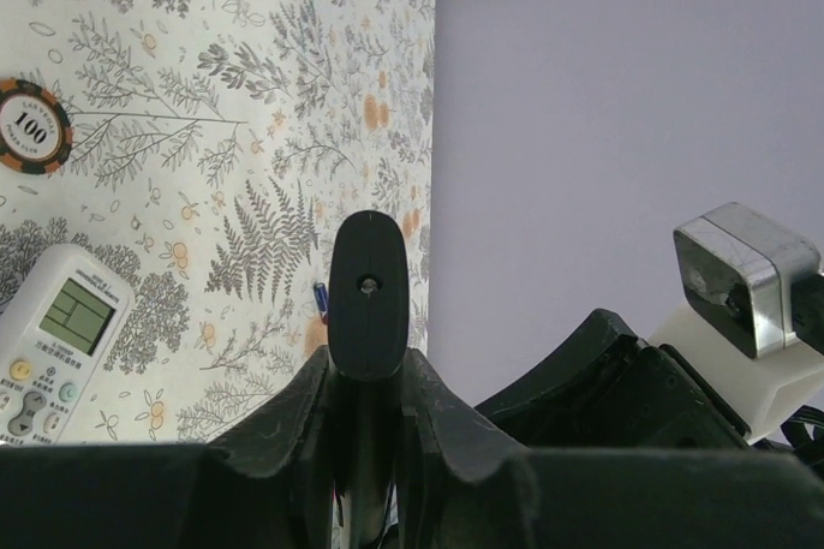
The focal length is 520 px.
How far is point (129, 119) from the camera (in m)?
0.275
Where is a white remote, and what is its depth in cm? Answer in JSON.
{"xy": [16, 395], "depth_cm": 20.6}
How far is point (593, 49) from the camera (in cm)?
73.0
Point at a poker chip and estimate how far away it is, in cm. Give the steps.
Position in the image: (23, 115)
Edge pixels: (24, 81), (24, 172)
Span in the image = 172 - 81 = 91 px
Real span ≈ 3.9 cm
Distance = focal length × real span / span in the image = 520 × 3.9 / 91 = 22.3 cm
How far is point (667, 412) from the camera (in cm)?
18.7
